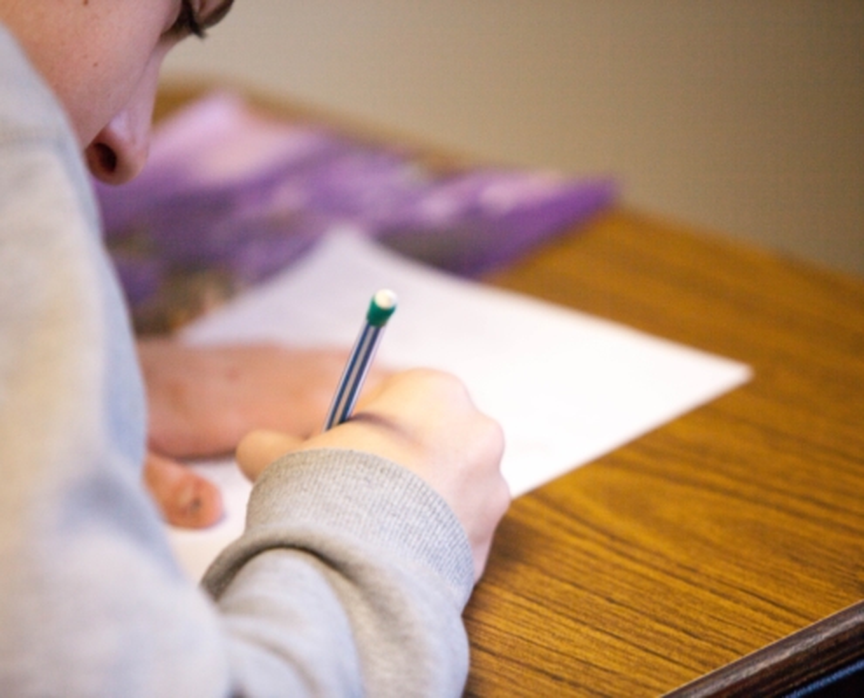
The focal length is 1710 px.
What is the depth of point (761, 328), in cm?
79.1
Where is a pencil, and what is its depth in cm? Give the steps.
Pixel: (362, 358)
Edge pixels: (327, 430), (388, 290)
Size in the image = √((388 − 327)² + (430 − 290)²) = 153 px
True size ≈ 5.3 cm
Distance from the camera = focal length × true size / size in the image = 1710 × 5.3 / 153 = 59.2 cm
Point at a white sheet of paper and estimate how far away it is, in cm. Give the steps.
Pixel: (479, 342)
Edge pixels: (185, 337), (746, 379)
Size in the image = √((746 − 185)² + (379 − 337)²) = 563 px
True size ≈ 25.4 cm
Distance from the camera = focal length × true size / size in the image = 1710 × 25.4 / 563 = 77.1 cm
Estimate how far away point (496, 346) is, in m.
0.781
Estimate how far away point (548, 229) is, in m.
0.914
